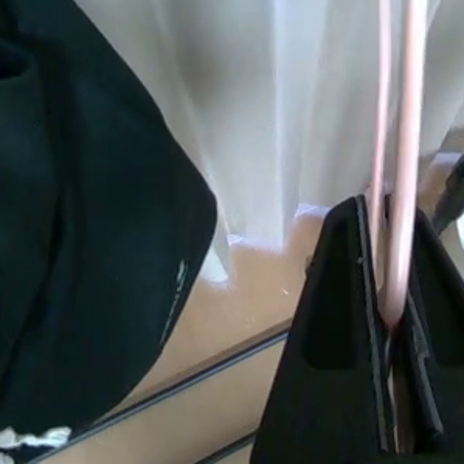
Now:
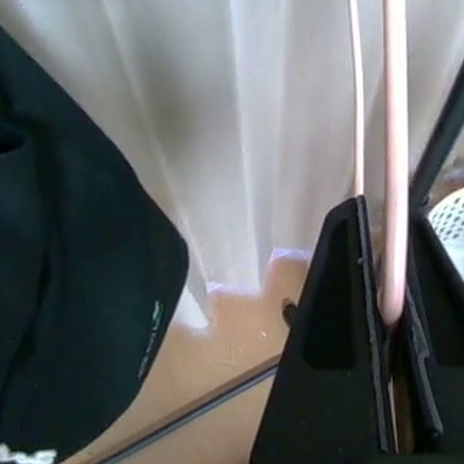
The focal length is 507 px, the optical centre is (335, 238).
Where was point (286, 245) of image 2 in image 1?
[312, 202]
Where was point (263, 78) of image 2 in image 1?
[301, 14]
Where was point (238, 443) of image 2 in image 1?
[252, 402]
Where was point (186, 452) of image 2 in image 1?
[204, 408]
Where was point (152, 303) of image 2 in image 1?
[177, 263]
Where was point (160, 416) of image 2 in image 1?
[178, 371]
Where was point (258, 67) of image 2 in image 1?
[297, 1]
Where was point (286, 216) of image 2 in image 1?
[314, 171]
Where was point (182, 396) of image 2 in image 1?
[201, 352]
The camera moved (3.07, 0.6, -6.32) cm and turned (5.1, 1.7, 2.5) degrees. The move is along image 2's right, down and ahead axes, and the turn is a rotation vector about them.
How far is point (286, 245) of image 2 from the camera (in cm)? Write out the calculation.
Match in image 1: (312, 202)
Lens distortion: small
With the camera's turn undone = (312, 202) rotated by (-5.1, -1.7, -2.5) degrees = (296, 249)
Parallax in x = 296 - 286 = 10 px
Pixels from centre = 296 - 335 = -39 px
Depth = (focal length * move right - pixels from centre * move ahead) / parallax = (507 * 3.07 - (-39) * (-6.32)) / 10 = (1556.49 - 246.48) / 10 = 1310.01 / 10 = 131.0 cm
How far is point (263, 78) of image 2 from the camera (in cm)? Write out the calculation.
Match in image 1: (301, 14)
Lens distortion: small
With the camera's turn undone = (301, 14) rotated by (-5.1, -1.7, -2.5) degrees = (279, 67)
Parallax in x = 279 - 263 = 16 px
Pixels from centre = 279 - 335 = -56 px
Depth = (focal length * move right - pixels from centre * move ahead) / parallax = (507 * 3.07 - (-56) * (-6.32)) / 16 = (1556.49 - 353.92) / 16 = 1202.57 / 16 = 75.2 cm
